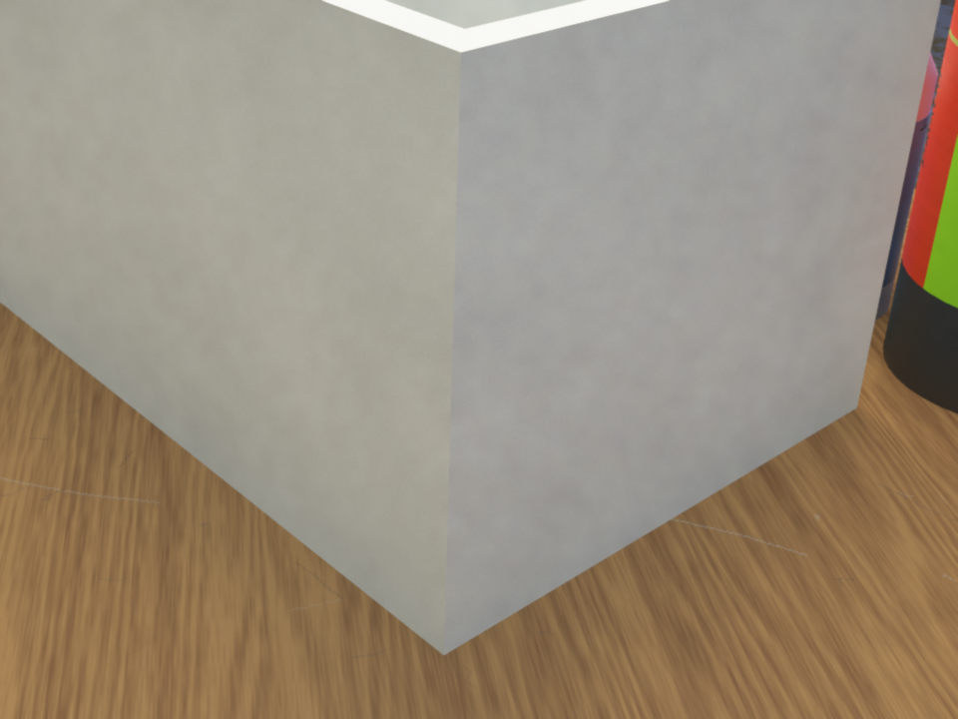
1. What is the distance between the camera and the spot at (x=482, y=309) (centimetres)? Roughly is fine. Number only.
33
2. What is the distance between the camera and the spot at (x=668, y=509) (centimetres)? Roughly is fine. Number only.
43
3. What is the distance between the camera and the spot at (x=820, y=275) (centimetres)? Roughly is fine. Number only.
44
4. What is the distance between the camera and the spot at (x=229, y=36) (centimetres)? Roughly is fine. Number only.
35
5. What is the distance between the camera and the spot at (x=34, y=482) (centimetres)? Roughly is fine. Number only.
44
6. What is the distance between the camera and the spot at (x=857, y=606) (centimetres)? Roughly is fine. Number only.
40
